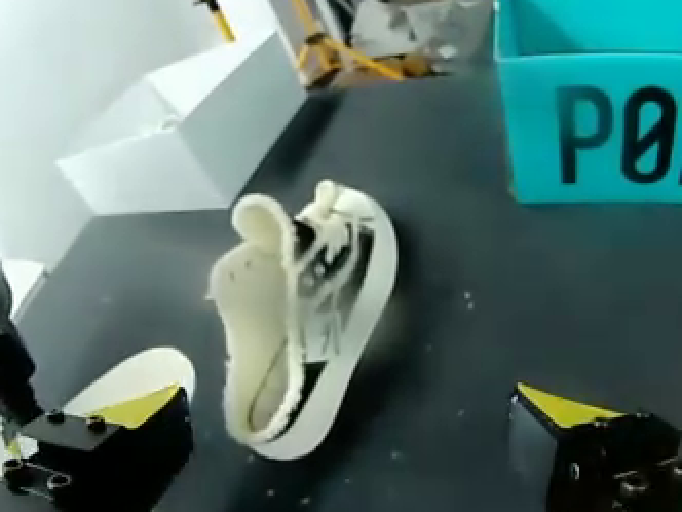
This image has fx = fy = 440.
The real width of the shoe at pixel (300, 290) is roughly 13 cm.
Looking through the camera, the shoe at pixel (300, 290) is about 30 cm away.
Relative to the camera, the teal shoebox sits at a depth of 26 cm.
